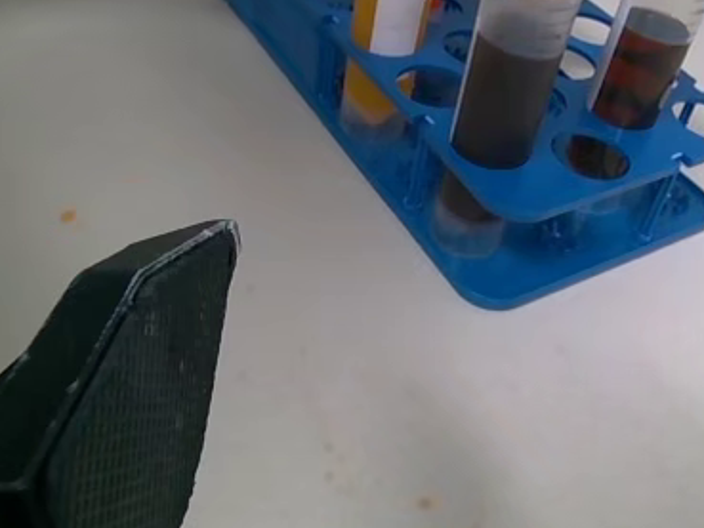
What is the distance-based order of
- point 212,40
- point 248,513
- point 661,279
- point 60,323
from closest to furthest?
point 60,323 < point 248,513 < point 661,279 < point 212,40

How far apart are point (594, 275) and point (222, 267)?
205 mm

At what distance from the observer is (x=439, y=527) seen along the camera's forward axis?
198 millimetres

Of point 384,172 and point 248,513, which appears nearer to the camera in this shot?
point 248,513

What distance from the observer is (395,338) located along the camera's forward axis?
241 millimetres

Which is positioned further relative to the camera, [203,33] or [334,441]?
[203,33]

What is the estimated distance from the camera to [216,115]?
31.3cm

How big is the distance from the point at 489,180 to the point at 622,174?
0.055m

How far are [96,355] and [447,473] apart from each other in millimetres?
158

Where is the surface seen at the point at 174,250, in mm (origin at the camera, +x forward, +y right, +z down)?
(84, -19, -2)

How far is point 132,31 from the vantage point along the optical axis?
348mm

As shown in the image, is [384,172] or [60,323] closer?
[60,323]

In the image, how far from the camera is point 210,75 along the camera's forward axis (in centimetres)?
33.2

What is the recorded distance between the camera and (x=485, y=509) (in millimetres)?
202

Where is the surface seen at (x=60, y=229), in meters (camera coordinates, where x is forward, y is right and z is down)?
(0.257, -0.094, -0.012)

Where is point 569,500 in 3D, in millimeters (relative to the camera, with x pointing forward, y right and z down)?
(206, 60, 65)

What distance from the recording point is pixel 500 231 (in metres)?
0.263

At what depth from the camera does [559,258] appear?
27.0cm

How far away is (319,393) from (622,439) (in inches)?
3.58

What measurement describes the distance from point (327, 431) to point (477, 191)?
86 millimetres

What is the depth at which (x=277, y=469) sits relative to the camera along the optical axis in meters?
0.204

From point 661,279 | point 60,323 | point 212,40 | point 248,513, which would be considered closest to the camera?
point 60,323
